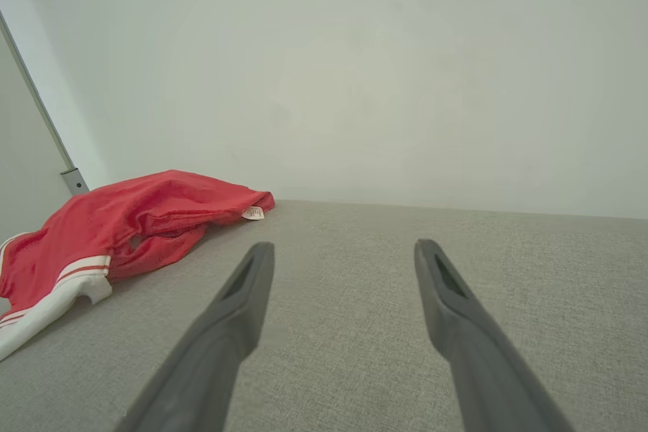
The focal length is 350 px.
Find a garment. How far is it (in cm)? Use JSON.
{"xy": [124, 228], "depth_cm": 35.8}
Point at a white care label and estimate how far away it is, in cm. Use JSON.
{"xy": [252, 213], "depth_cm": 47.3}
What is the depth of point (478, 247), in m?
0.324
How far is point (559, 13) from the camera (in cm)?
41.9
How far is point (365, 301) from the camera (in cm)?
27.7
